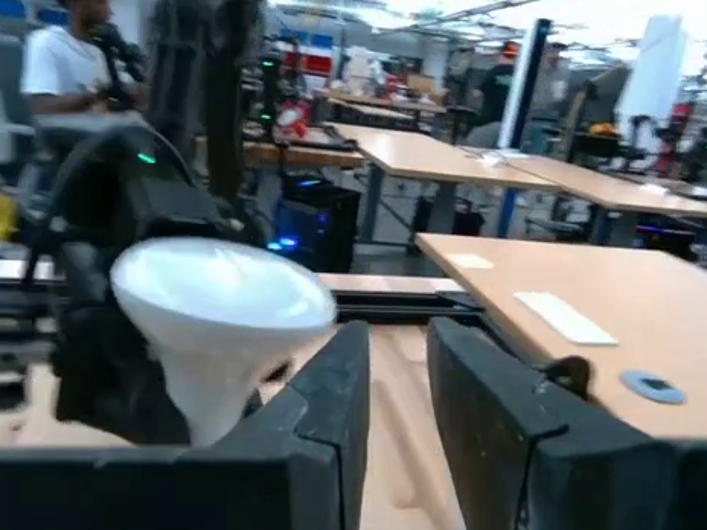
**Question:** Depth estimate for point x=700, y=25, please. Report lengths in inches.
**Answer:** 154in

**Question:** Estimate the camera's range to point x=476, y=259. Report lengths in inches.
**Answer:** 42in

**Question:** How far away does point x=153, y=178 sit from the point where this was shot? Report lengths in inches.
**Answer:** 11in

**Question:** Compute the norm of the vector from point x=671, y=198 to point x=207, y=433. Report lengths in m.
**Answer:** 3.05m

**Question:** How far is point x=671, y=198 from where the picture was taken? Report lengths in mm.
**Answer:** 2658mm

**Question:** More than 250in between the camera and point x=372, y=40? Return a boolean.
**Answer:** false

